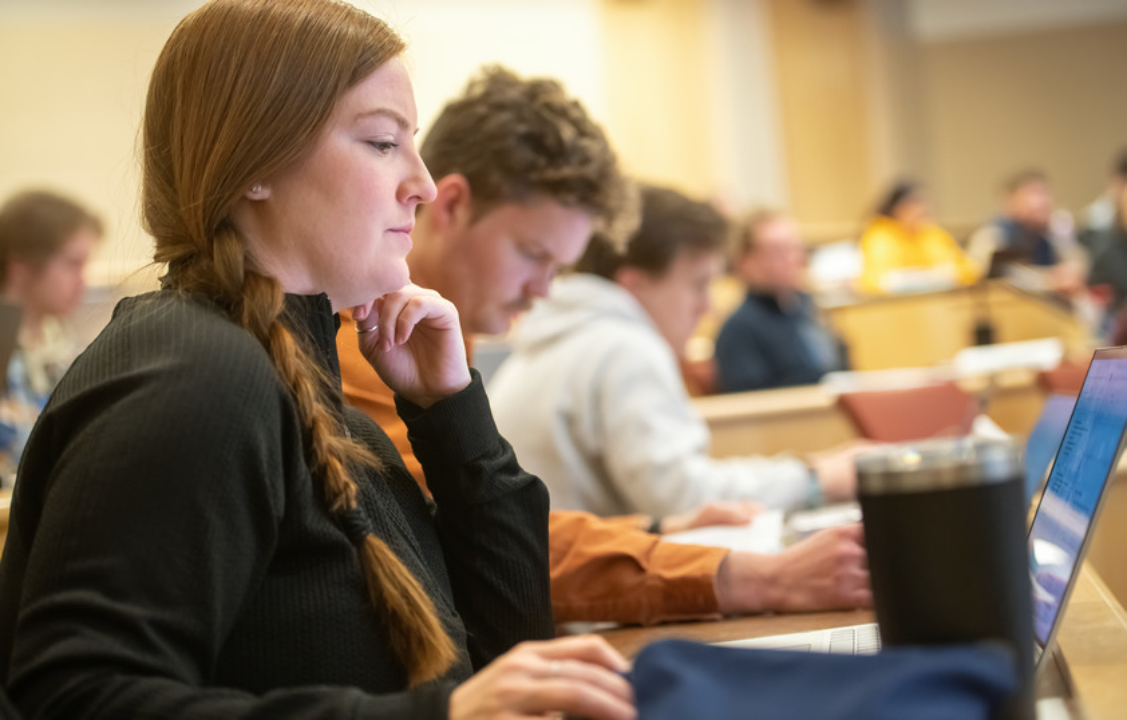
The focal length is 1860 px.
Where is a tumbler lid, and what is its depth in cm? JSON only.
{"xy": [937, 465], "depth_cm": 106.8}
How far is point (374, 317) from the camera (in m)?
1.49
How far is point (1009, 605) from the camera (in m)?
1.07
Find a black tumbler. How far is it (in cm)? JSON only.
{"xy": [950, 548], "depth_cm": 106.6}
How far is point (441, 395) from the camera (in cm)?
147.5
